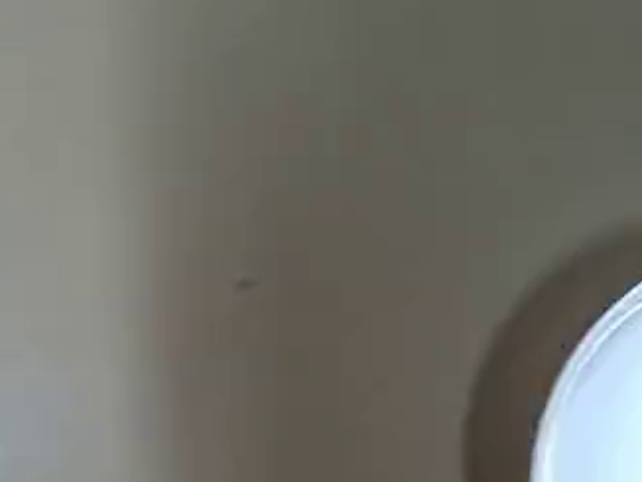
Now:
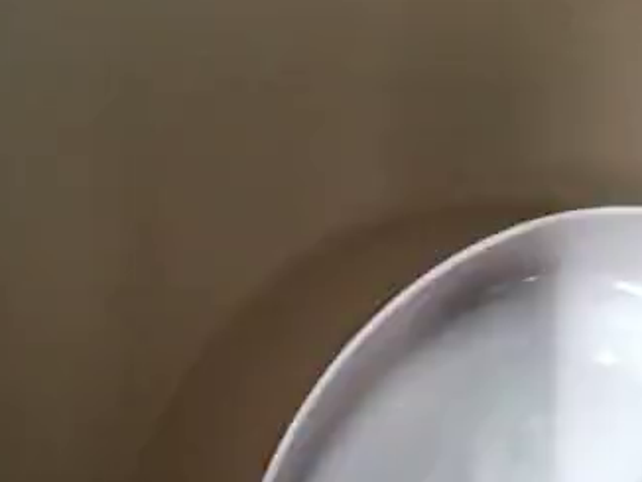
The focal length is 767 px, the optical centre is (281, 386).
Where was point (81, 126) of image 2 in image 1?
[522, 220]
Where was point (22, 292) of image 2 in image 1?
[484, 302]
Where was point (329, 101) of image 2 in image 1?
out of view
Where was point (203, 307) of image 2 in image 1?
[571, 314]
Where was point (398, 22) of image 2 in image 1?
out of view
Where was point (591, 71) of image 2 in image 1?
out of view
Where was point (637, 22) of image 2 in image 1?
out of view
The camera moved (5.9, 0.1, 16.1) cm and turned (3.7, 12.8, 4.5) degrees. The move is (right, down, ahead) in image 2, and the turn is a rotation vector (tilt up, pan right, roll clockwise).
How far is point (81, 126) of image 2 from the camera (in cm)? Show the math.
Same point in image 1: (522, 220)
Lens distortion: small
With the camera's turn undone = (522, 220) rotated by (-3.7, -12.8, -4.5) degrees = (331, 266)
Disparity in x = 331 - 81 = 250 px
Pixels from centre = 331 - 281 = 50 px
Depth = (focal length * move right - pixels from centre * move ahead) / disparity = (767 * 5.9 - 50 * 16.1) / 250 = (4525.3 - 805) / 250 = 3720.3 / 250 = 14.9 cm
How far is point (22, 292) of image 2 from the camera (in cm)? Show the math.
Same point in image 1: (484, 302)
Lens distortion: small
With the camera's turn undone = (484, 302) rotated by (-3.7, -12.8, -4.5) degrees = (303, 345)
Disparity in x = 303 - 22 = 281 px
Pixels from centre = 303 - 281 = 22 px
Depth = (focal length * move right - pixels from centre * move ahead) / disparity = (767 * 5.9 - 22 * 16.1) / 281 = (4525.3 - 354.2) / 281 = 4171.1 / 281 = 14.8 cm
